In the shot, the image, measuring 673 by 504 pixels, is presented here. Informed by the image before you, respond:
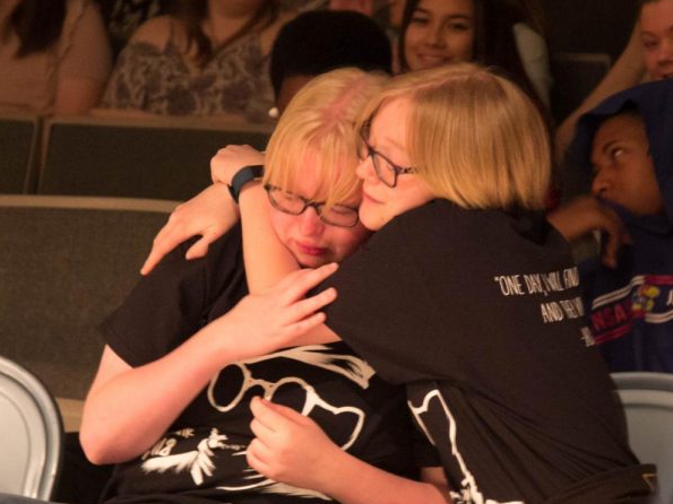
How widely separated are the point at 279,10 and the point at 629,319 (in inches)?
124

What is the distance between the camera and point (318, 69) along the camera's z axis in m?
5.93

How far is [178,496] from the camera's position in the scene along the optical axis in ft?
12.7

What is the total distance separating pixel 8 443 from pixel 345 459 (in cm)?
81

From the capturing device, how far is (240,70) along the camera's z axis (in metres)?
7.83

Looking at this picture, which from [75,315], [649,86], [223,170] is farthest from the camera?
[75,315]

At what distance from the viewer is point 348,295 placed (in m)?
3.47

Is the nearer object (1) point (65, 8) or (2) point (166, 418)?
(2) point (166, 418)

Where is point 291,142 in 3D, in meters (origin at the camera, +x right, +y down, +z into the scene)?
(-0.06, -0.15, 3.88)

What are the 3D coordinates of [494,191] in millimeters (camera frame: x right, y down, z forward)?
(198, -76, 3589)

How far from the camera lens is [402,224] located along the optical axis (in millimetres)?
3511

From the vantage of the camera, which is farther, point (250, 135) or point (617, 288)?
point (250, 135)

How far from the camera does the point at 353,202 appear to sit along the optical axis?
12.8ft

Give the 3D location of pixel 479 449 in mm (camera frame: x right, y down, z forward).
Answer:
(169, 234, 3404)

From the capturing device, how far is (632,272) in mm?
5015

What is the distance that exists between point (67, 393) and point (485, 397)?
2789 mm

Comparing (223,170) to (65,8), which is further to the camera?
(65,8)

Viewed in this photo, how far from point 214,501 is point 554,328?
607 mm

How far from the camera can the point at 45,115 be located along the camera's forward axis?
297 inches

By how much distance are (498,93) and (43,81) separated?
202 inches

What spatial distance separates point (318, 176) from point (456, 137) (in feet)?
1.05

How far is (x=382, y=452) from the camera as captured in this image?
12.5 ft

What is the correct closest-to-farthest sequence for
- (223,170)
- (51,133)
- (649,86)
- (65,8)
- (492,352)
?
(492,352), (223,170), (649,86), (51,133), (65,8)
